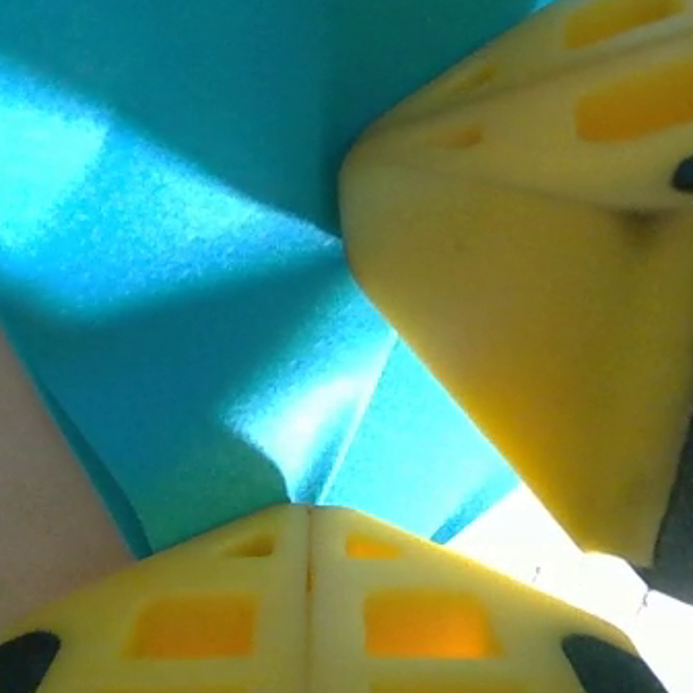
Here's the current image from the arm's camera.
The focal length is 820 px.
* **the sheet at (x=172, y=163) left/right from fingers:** 0.012 m left
